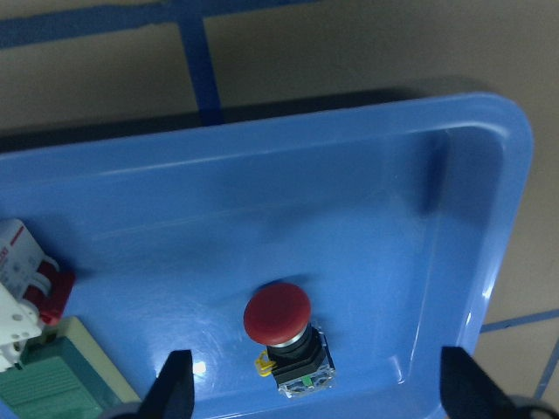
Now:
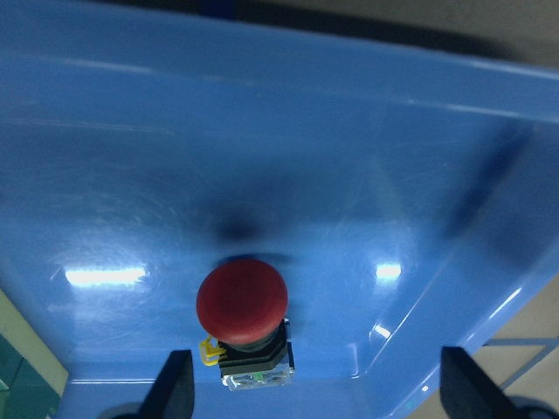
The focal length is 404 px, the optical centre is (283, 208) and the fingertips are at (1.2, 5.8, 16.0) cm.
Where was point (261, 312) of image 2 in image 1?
[291, 317]
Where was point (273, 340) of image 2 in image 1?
[309, 344]
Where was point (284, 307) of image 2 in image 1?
[309, 310]
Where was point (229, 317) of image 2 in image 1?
[267, 326]
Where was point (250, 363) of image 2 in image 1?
[296, 368]
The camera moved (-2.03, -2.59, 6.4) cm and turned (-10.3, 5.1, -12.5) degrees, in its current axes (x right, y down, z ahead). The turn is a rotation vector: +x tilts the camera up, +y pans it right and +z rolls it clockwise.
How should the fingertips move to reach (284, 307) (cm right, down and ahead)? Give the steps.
In image 1: (309, 310)
Lens distortion: small
Without the rotation = (309, 310) rotated by (10.3, -5.1, 12.5) degrees = (259, 235)
Shift in y = 235 - 307 = -72 px
Pixels from centre = 235 - 208 = 27 px
Depth = (focal length * move down - pixels from centre * move ahead) / shift = (404 * (-2.59) - 27 * 6.4) / (-72) = (-1046.36 - 172.8) / (-72) = -1219.16 / (-72) = 16.9 cm
Right of the camera = (x - centre x) * depth / focal length = (284 - 283) * 16.9 / 404 = 0.0 cm
Down from the camera = (y - centre y) * depth / focal length = (307 - 208) * 16.9 / 404 = 4.1 cm
Offset = (right, down, depth) - fingertips = (0.0, 4.1, 16.9) - (1.2, 5.8, 16.0) = (-1.2, -1.7, 0.9) cm
Would closing now pinch that exact spot? maybe
